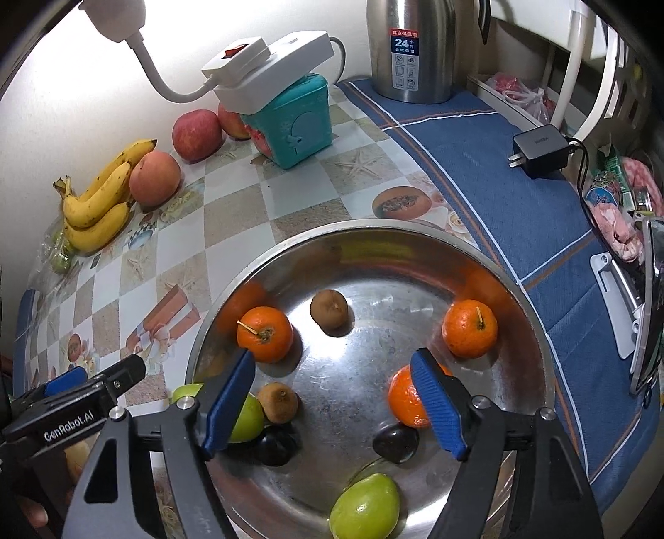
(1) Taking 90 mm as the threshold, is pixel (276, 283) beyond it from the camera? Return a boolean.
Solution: true
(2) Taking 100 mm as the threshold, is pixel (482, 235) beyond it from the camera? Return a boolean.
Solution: true
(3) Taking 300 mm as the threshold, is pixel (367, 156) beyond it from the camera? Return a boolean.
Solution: false
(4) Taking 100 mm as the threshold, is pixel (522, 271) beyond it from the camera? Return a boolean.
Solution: true
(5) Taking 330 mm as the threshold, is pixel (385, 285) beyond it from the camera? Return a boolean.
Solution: false
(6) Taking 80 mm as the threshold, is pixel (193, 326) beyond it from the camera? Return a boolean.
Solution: true
